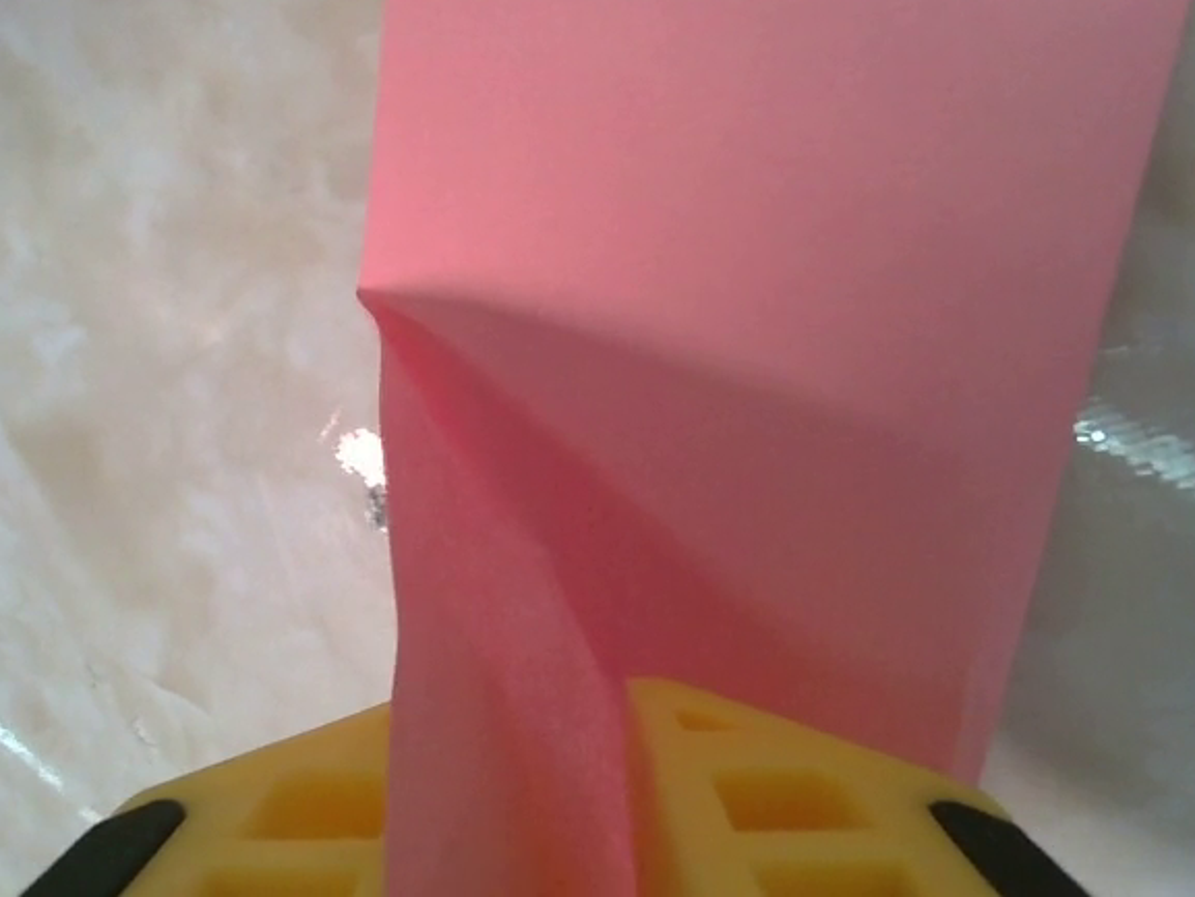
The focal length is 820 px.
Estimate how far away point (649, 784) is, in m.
0.07
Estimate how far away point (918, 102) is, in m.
0.09
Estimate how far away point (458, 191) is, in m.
0.12
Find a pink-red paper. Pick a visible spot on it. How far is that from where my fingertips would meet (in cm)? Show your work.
Where the fingertips would meet: pixel (561, 716), depth ≈ 9.3 cm
Pink-red paper: pixel (754, 187), depth ≈ 10.0 cm
Ahead = object depth − fingertip depth = 10.0 − 9.3 = 0.7 cm
Right of the fingertips ≈ 2.4 cm
Down from the fingertips ≈ -6.2 cm
Distance = √(ahead² + right² + down²) = √(0.7² + 2.4² + (-6.2)²) = 6.7 cm
